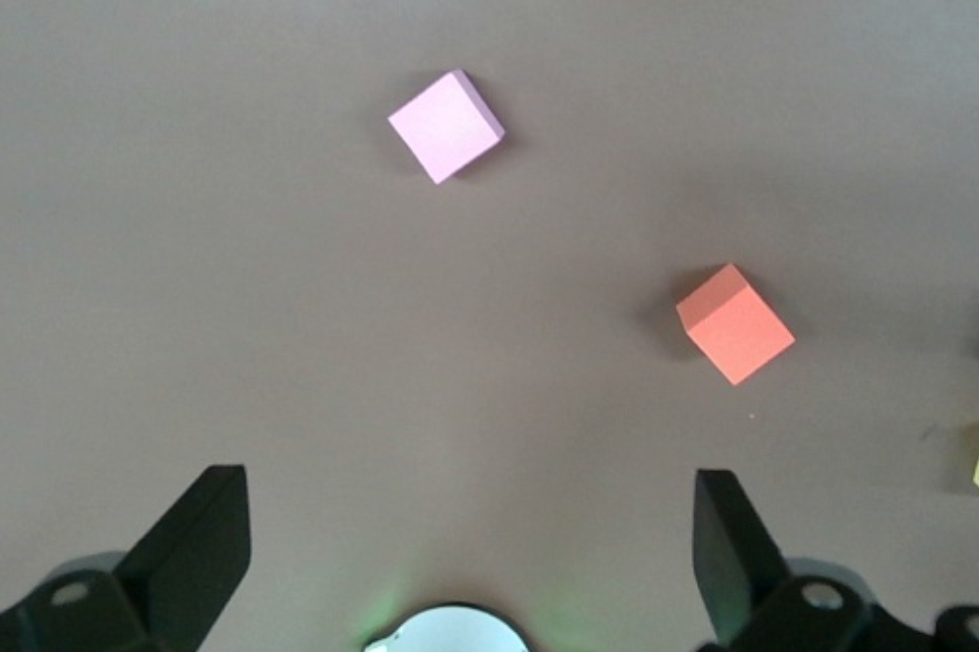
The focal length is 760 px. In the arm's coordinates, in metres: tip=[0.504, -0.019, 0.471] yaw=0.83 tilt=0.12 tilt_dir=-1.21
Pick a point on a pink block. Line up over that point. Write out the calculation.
Pink block: pixel (444, 125)
Going straight down, the gripper lands at: (537, 188)
Gap right in the image ≈ -0.067 m
Gap up in the image ≈ 0.057 m
Image right, in the arm's axes = (cos(yaw), sin(yaw)) = (cos(0.83), sin(0.83)) = (0.675, 0.738)
Image up, in the arm's axes = (-sin(yaw), cos(yaw)) = (-0.738, 0.675)
Move = gap right × image right + gap up × image up = -0.067 × (0.675, 0.738) + 0.057 × (-0.738, 0.675) = (-0.087, -0.011) m
Goal = tip + move = (0.504, -0.019) + (-0.087, -0.011) = (0.417, -0.030) m
Distance to move = √((-0.087)² + (-0.011)²) = 0.088 m
Lined up before moving (within 0.02 m)? 0.088 ≥ 0.02, so no
